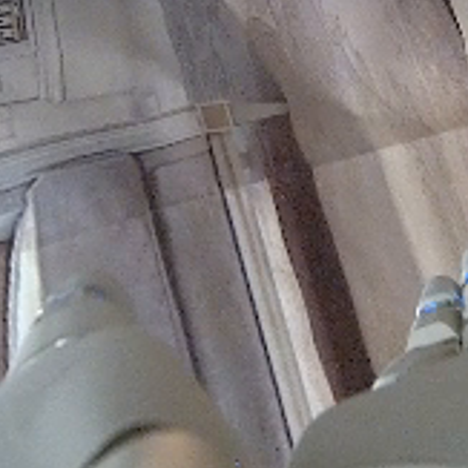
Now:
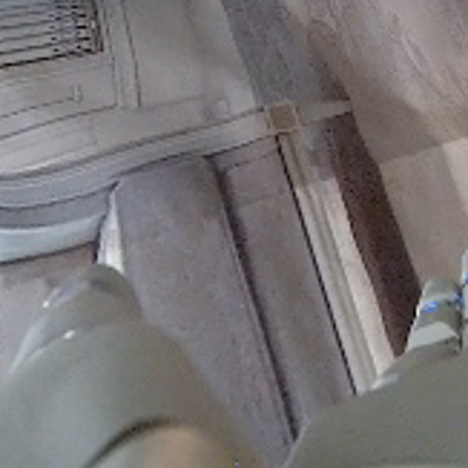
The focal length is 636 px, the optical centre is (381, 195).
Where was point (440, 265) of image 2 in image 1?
[375, 272]
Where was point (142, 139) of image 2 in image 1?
[64, 134]
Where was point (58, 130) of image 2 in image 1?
out of view
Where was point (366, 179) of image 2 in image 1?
[299, 183]
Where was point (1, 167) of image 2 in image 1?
out of view
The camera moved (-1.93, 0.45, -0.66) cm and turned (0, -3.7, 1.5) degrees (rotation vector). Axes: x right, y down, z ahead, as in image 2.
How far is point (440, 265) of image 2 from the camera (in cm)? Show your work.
Match in image 1: (375, 272)
Lens distortion: small, but non-square pixels can throw off triangulation
Depth by eye ≈ 48.0 cm
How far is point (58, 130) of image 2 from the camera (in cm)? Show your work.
Match in image 1: out of view, so can't triangulate
Depth by eye ≈ 48.8 cm
